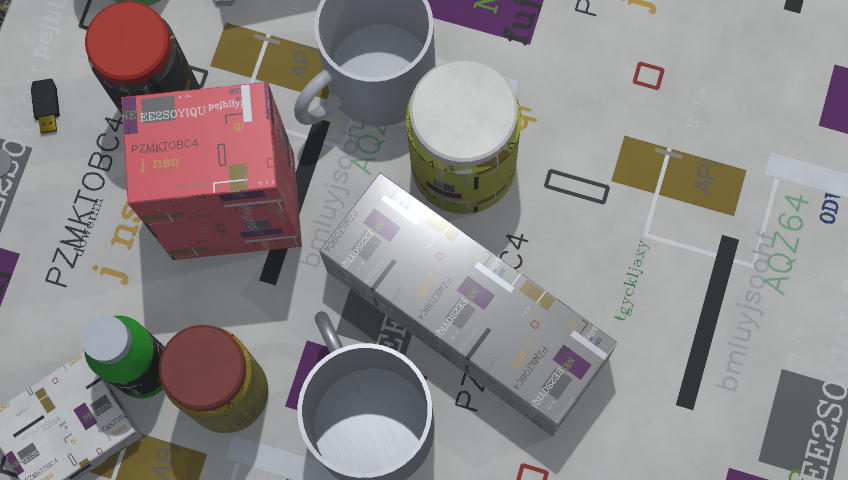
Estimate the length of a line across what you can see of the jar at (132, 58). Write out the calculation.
Physical size ≈ 5.9 cm
Opposite edges: (96, 76), (175, 37)
Apparent size = sqrt((175 - 96)^2 + (76 - 37)^2) = 88 px
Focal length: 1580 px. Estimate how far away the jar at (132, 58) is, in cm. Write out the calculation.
Distance = focal length * physical size / apparent size = 1580 * 5.9 / 88 = 105.9 cm
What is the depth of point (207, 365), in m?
1.026
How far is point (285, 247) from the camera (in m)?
1.163
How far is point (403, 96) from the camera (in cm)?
113.4
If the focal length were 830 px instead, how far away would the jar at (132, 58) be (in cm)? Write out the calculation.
Distance = focal length * physical size / apparent size = 830 * 5.9 / 88 = 55.6 cm
